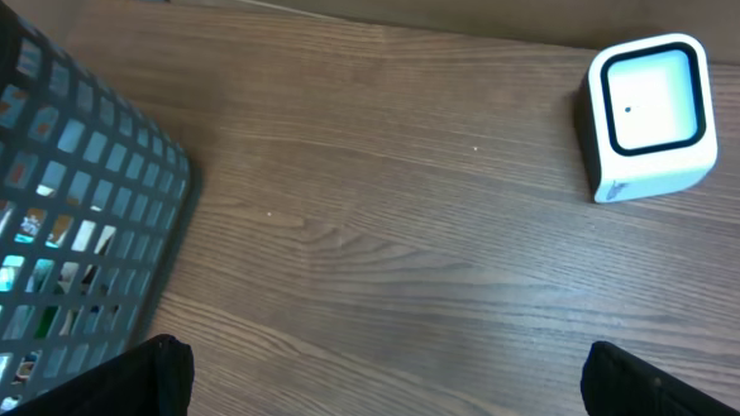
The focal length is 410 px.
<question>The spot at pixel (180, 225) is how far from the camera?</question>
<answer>49.0 centimeters.</answer>
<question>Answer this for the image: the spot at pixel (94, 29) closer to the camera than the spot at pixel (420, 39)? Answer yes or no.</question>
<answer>No.</answer>
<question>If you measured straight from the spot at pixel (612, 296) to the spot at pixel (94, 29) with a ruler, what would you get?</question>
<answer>76.8 centimeters.</answer>
